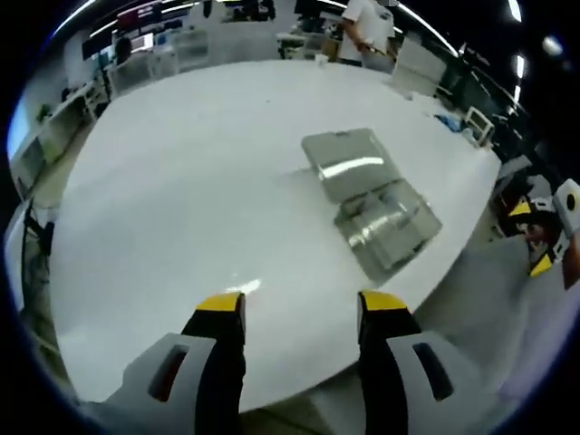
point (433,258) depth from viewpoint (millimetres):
283
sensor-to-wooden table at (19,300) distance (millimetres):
no wooden table in view
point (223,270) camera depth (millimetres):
229
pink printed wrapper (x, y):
no pink printed wrapper in this image
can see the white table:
true
